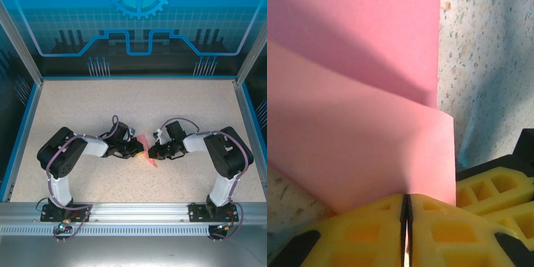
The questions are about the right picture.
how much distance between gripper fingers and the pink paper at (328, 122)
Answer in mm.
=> ~51 mm
